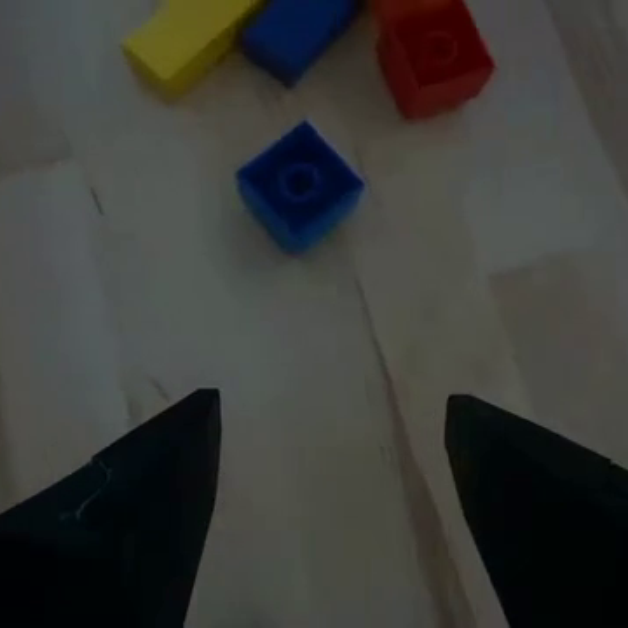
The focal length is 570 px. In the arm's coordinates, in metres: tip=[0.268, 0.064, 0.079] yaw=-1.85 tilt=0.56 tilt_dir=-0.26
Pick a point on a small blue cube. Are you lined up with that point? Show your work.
Small blue cube: pixel (299, 182)
Where the gripper would land: (318, 420)
Gap right in the picture ≈ -0.007 m
Gap up in the picture ≈ 0.081 m
Picture right, in the arm's axes = (cos(yaw), sin(yaw)) = (cos(-1.85), sin(-1.85)) = (-0.276, -0.961)
Picture up, in the arm's axes = (-sin(yaw), cos(yaw)) = (0.961, -0.276)
Move = gap right × picture right + gap up × picture up = -0.007 × (-0.276, -0.961) + 0.081 × (0.961, -0.276) = (0.080, -0.016) m
New position = tip + move = (0.268, 0.064) + (0.080, -0.016) = (0.348, 0.048) m
Length of the move = √(0.080² + (-0.016)²) = 0.082 m
Lined up (within 0.02 m)? 0.082 ≥ 0.02, so no
